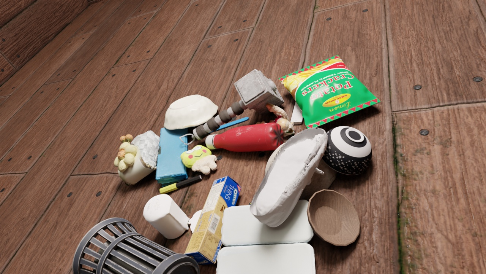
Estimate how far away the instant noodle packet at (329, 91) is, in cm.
98.0
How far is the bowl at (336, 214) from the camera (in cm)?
70.1
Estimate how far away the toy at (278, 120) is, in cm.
97.4
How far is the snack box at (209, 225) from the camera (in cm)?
81.3
